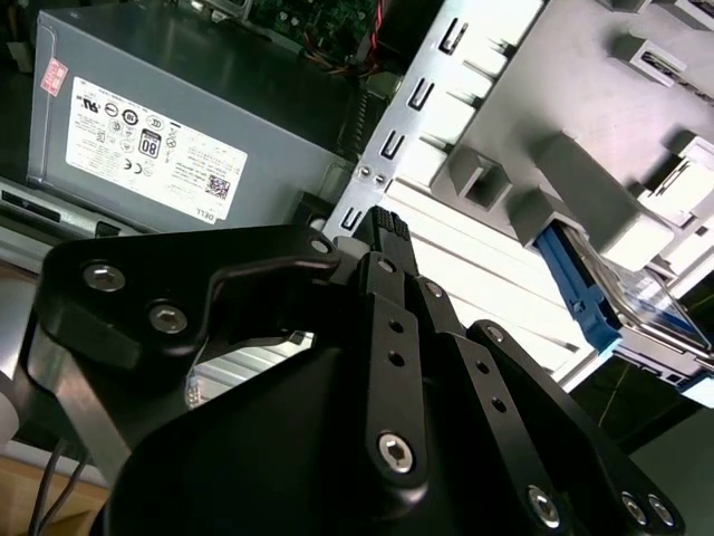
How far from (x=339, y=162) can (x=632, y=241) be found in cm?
15.5

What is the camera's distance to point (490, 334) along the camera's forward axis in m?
0.118

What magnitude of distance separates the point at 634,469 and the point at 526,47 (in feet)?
0.969

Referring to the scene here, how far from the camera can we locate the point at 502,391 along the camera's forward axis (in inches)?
3.57

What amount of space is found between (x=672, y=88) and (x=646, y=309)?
16.3 centimetres

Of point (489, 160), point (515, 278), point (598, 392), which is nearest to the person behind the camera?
point (489, 160)

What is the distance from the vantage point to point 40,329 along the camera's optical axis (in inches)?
2.79

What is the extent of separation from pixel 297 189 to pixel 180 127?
0.188ft

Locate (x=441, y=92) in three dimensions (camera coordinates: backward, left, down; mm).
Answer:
(-164, -32, -65)

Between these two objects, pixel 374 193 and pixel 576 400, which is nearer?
pixel 374 193

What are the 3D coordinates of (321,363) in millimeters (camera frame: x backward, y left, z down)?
(-86, 7, 19)

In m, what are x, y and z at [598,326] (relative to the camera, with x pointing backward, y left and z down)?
(-0.246, -0.137, 0.034)

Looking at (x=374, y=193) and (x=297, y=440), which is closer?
(x=297, y=440)

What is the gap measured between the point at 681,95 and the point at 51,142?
39.3 cm

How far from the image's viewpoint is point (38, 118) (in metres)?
0.194

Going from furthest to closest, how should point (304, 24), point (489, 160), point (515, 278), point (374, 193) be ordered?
point (515, 278)
point (489, 160)
point (304, 24)
point (374, 193)

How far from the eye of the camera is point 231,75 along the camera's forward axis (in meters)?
0.213

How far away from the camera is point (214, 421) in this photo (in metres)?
0.064

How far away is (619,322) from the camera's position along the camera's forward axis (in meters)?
0.245

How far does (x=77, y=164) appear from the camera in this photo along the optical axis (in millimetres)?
205

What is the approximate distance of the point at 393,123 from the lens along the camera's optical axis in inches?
6.75

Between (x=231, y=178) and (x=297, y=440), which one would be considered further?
(x=231, y=178)

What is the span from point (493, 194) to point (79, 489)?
1030 mm
